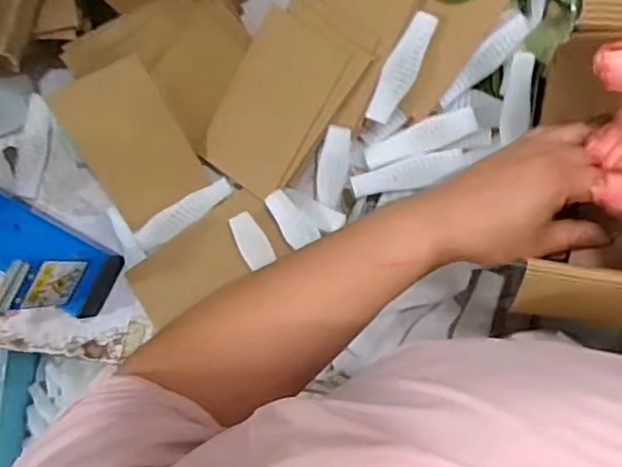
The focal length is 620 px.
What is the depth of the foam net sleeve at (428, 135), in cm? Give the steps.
Edge pixels: (365, 161), (476, 117)
Actual size ≈ 9.8 cm
Size in the image = √((476 − 365)² + (161 − 117)²) = 119 px
Depth = focal length × actual size / size in the image = 620 × 9.8 / 119 = 51.1 cm
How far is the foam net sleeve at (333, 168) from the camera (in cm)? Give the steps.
Edge pixels: (342, 126), (326, 207)
Actual size ≈ 6.9 cm
Size in the image = √((342 − 326)² + (207 − 126)²) = 83 px
Depth = focal length × actual size / size in the image = 620 × 6.9 / 83 = 51.5 cm
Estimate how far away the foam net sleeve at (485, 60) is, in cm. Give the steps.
Edge pixels: (527, 17), (441, 107)
Actual size ≈ 10.0 cm
Size in the image = √((527 − 441)² + (107 − 17)²) = 124 px
Depth = focal length × actual size / size in the image = 620 × 10.0 / 124 = 50.0 cm
